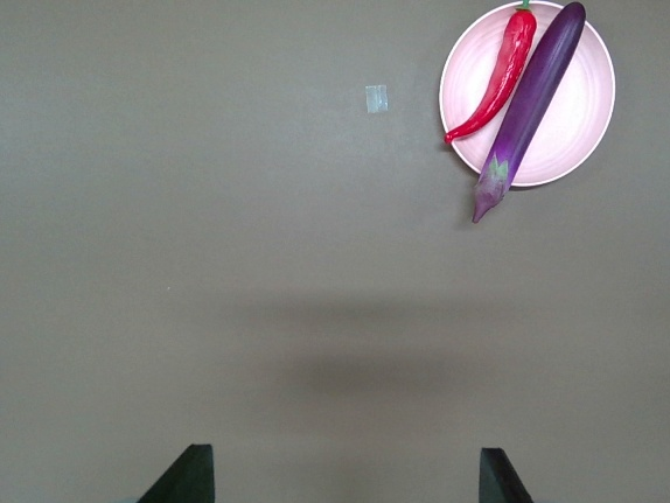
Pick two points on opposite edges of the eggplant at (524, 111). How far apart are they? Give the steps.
Physical size ≈ 3.7 cm
Endpoints: (510, 104), (540, 119)
Size in the image = √((540 - 510)² + (119 - 104)²) = 34 px
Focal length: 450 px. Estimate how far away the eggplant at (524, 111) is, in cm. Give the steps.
Depth = focal length × physical size / size in the image = 450 × 3.7 / 34 = 49.0 cm
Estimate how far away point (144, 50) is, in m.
0.52
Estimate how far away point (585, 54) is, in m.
0.50
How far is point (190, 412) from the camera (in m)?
0.60
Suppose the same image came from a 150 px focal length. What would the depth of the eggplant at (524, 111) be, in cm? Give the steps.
Depth = focal length × physical size / size in the image = 150 × 3.7 / 34 = 16.3 cm
